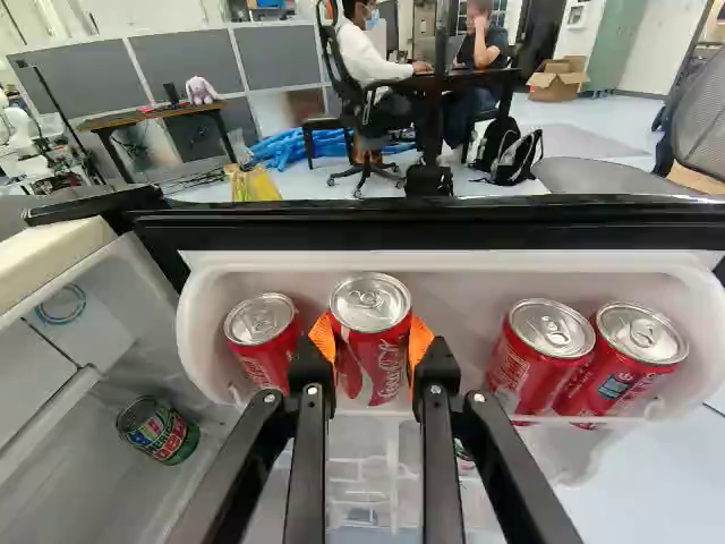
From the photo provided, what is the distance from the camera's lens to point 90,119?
221.8 centimetres

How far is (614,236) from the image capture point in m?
0.18

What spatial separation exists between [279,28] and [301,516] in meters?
3.84

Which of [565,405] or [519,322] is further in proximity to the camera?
[565,405]

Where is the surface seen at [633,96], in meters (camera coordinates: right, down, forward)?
(5.383, -3.846, 5.364)

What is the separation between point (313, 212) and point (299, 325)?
0.09 metres

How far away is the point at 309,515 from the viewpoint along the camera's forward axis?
0.08 m

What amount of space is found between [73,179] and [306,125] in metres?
1.91

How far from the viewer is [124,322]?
29.0 cm

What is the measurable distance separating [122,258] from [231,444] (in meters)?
0.20

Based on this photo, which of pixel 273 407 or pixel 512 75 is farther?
pixel 512 75

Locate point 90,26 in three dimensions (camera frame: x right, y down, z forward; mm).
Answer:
(-2513, -2278, 2213)

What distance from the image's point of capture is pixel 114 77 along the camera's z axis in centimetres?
221.3

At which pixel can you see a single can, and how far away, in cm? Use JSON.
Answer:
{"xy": [263, 339], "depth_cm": 19.6}

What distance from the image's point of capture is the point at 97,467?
395 mm

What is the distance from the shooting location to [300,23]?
2.77m

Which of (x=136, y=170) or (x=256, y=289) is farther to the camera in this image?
(x=136, y=170)

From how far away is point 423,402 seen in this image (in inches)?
4.90

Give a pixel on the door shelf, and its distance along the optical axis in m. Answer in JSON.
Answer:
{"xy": [463, 283], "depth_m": 0.207}
